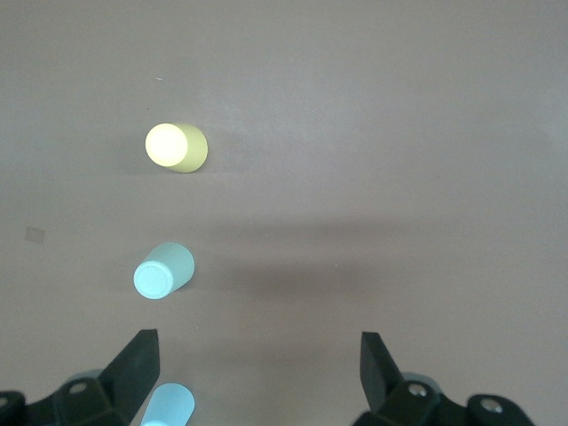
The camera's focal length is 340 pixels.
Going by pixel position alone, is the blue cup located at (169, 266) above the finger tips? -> Yes.
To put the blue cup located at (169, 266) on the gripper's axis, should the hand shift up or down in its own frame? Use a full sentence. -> In the gripper frame, pointing straight at the blue cup located at (169, 266) requires the gripper to move down.
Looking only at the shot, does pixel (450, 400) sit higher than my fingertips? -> No.
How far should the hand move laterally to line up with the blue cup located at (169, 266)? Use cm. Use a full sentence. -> In the left-right direction, the blue cup located at (169, 266) is displaced from the claw by 15.2 cm left.
